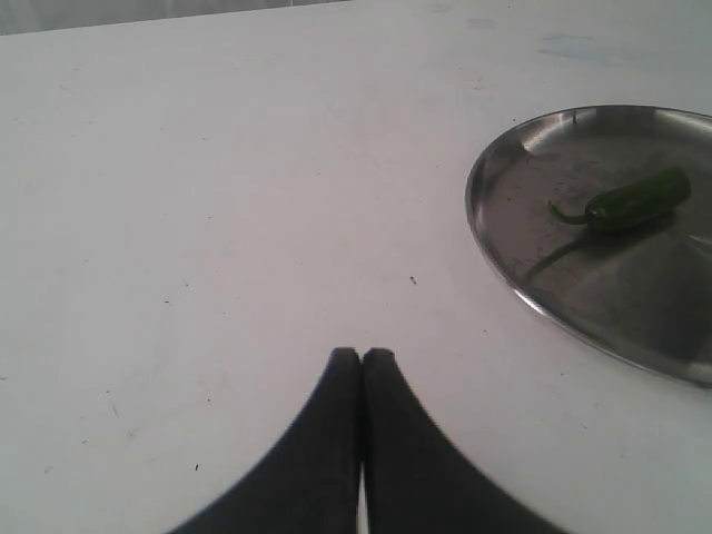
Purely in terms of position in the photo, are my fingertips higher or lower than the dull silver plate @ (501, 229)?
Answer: Lower.
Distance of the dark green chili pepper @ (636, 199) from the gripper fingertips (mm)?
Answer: ~272 millimeters.
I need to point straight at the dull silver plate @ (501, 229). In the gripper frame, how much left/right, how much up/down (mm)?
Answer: Right by 89 millimeters, then down by 40 millimeters.
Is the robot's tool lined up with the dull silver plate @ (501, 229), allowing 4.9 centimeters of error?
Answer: No.
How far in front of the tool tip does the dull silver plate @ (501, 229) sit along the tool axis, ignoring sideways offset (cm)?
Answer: ~22.1 centimeters.
